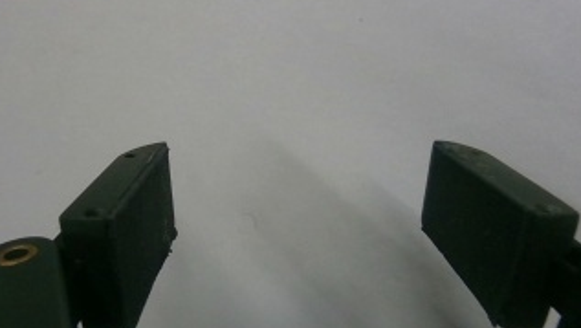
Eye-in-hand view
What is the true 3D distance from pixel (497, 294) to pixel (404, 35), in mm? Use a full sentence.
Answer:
Between pixel (497, 294) and pixel (404, 35), the distance is 105 mm.
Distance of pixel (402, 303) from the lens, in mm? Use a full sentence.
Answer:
From the look of it, pixel (402, 303) is 114 mm from the camera.
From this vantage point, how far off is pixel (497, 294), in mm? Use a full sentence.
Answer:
Measured from the camera, pixel (497, 294) is 78 mm away.
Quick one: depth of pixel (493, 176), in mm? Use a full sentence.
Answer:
Along the camera's viewing axis, pixel (493, 176) is 82 mm out.
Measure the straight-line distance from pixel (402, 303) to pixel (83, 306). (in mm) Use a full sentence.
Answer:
From pixel (402, 303) to pixel (83, 306) it is 83 mm.
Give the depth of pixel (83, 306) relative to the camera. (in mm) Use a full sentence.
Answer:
Looking through the camera, pixel (83, 306) is about 71 mm away.
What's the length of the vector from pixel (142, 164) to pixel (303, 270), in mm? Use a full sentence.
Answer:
As the crow flies, pixel (142, 164) to pixel (303, 270) is 61 mm.
